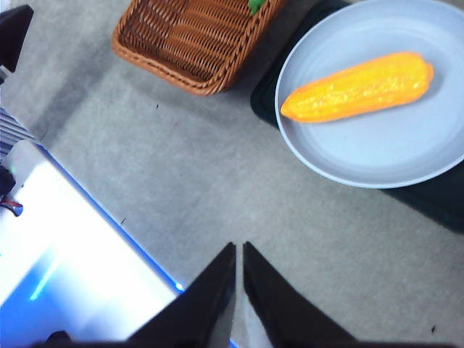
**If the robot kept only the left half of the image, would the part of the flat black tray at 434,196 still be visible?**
No.

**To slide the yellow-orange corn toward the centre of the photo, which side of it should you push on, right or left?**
Right.

